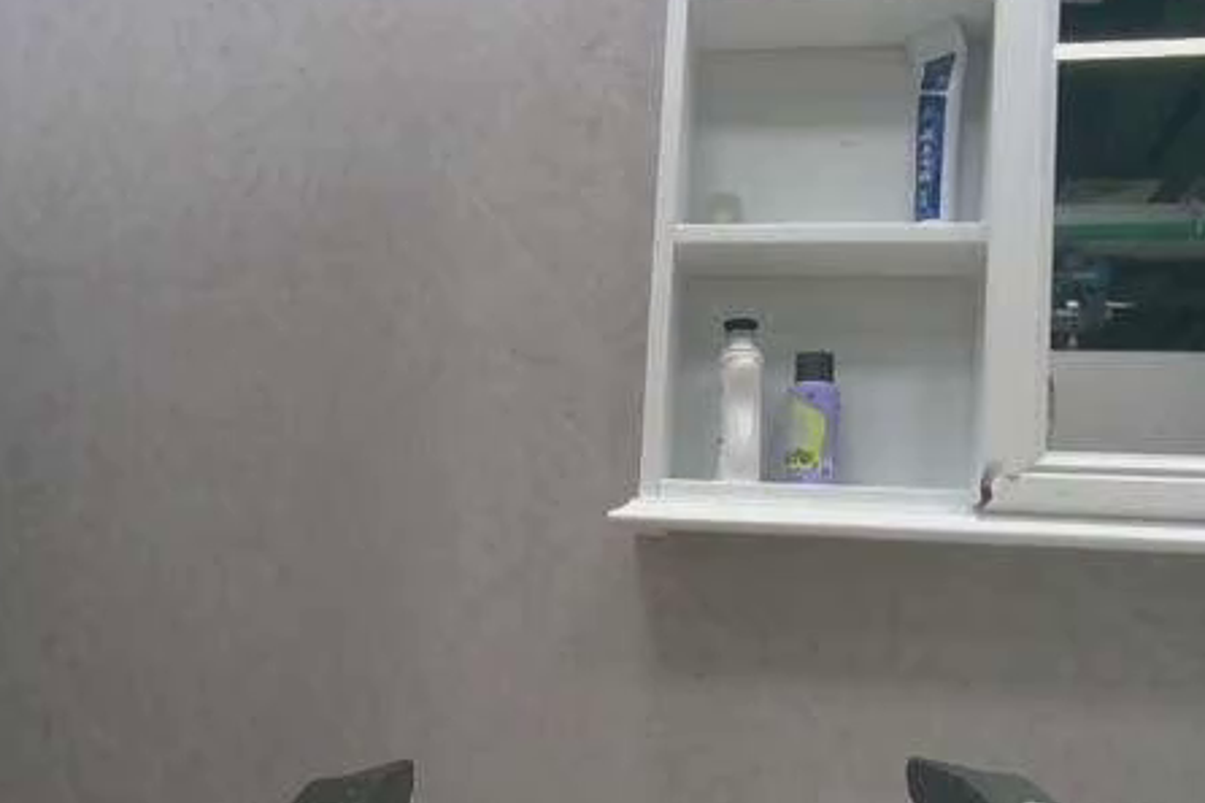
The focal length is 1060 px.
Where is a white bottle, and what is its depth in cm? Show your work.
Location: (744, 360)
Edges: (738, 482), (742, 317)
Apparent size = √((742 - 738)² + (482 - 317)²) = 165 px
Real size ≈ 14.3 cm
Depth = focal length · real size / apparent size = 1060 · 14.3 / 165 = 91.9 cm
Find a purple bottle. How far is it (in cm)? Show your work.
Location: (814, 401)
Edges: (808, 483), (819, 353)
Apparent size = √((819 - 808)² + (483 - 353)²) = 130 px
Real size ≈ 11.2 cm
Depth = focal length · real size / apparent size = 1060 · 11.2 / 130 = 91.3 cm
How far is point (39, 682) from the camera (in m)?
1.11
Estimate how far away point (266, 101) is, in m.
1.09
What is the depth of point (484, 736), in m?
1.01
